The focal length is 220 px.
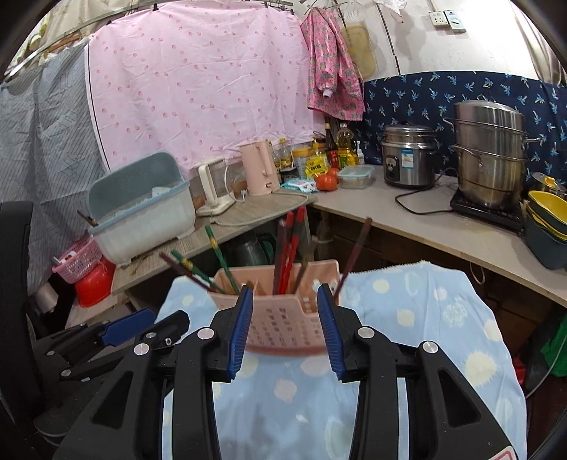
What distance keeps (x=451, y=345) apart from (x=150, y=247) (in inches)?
33.64

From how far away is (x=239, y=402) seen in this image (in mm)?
265

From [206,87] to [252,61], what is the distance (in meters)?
0.30

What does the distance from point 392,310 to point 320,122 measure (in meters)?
1.14

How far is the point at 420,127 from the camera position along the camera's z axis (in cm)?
66.1

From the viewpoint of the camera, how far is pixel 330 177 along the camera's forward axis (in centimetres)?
91.3

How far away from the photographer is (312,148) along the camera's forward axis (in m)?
1.04

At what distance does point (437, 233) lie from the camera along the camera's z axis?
49.3 centimetres

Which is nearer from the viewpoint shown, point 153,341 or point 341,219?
point 153,341

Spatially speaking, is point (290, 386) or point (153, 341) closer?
point (153, 341)

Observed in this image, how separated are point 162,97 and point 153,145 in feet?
0.72

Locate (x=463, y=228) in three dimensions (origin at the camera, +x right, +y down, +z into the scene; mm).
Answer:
(513, -28, 480)

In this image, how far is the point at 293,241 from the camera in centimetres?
29.8

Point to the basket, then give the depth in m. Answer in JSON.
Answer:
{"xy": [283, 322], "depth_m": 0.291}

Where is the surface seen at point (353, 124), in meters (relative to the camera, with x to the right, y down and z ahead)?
(0.420, -0.703, 1.189)

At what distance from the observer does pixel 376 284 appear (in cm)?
40.9

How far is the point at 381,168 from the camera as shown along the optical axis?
1135 mm

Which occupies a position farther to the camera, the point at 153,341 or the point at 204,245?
the point at 204,245
